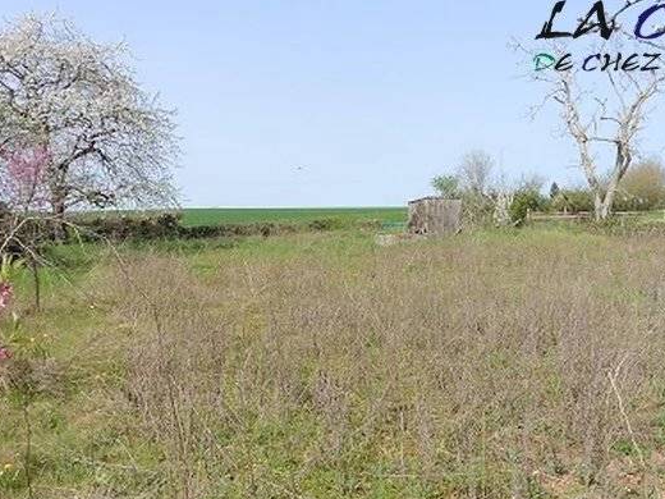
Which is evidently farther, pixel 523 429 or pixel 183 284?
pixel 183 284

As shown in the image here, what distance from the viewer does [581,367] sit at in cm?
422

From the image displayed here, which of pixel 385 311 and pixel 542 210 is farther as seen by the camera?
pixel 542 210

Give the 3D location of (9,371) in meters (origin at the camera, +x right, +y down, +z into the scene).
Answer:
(-2.60, 0.98, 5.10)

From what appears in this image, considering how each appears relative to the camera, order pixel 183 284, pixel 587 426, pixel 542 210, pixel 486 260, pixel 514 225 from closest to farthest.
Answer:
1. pixel 587 426
2. pixel 183 284
3. pixel 486 260
4. pixel 514 225
5. pixel 542 210

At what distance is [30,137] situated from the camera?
1230 cm

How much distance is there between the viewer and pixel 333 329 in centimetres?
570

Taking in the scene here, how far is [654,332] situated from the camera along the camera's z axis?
205 inches

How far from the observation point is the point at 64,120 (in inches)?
713

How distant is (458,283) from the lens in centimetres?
805

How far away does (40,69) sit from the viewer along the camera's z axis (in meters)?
18.7

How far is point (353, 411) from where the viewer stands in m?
4.08

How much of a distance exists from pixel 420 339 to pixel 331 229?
16946mm

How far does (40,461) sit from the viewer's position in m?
3.71

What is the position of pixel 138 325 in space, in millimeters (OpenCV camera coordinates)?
(-2019, 794, 6578)

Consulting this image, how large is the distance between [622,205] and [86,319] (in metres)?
31.7

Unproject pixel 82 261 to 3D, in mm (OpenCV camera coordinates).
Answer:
(-4823, 235, 12182)

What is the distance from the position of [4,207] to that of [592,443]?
631 centimetres

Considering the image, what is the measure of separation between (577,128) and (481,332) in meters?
20.7

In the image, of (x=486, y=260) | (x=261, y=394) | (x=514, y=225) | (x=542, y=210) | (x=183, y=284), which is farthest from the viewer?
(x=542, y=210)

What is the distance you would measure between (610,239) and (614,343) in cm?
1053

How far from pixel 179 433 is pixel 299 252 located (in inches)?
401
